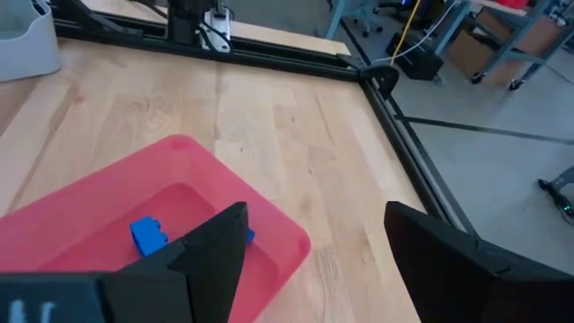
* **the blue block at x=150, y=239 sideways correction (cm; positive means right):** -13.3
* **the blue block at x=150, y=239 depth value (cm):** 25.6
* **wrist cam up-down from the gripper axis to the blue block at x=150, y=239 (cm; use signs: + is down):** 9.7
